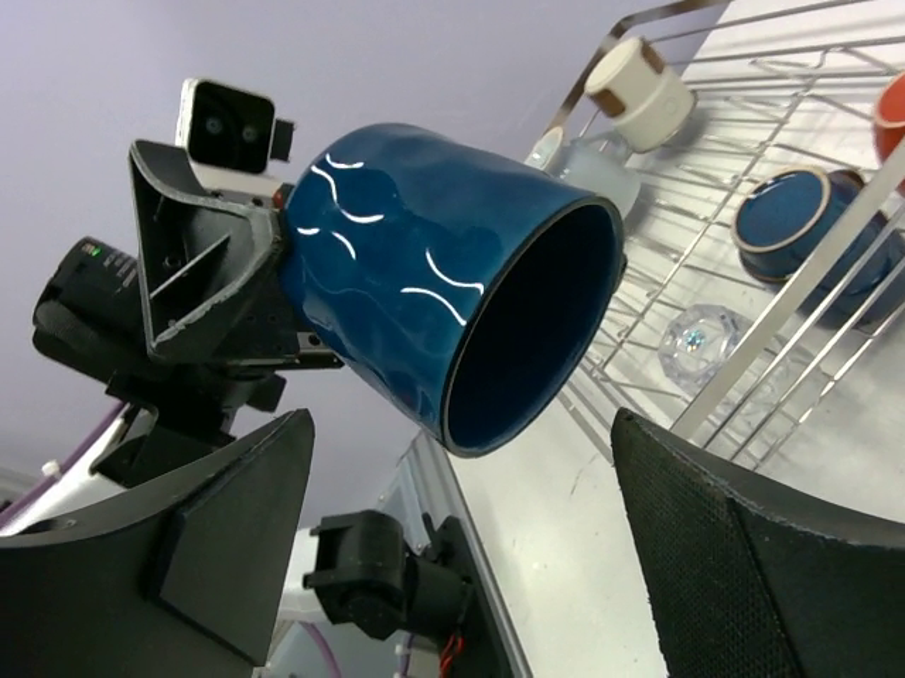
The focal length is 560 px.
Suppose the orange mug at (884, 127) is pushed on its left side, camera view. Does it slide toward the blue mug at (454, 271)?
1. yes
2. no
2.
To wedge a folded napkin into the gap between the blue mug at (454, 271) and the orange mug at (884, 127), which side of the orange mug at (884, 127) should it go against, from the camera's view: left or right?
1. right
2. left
2.
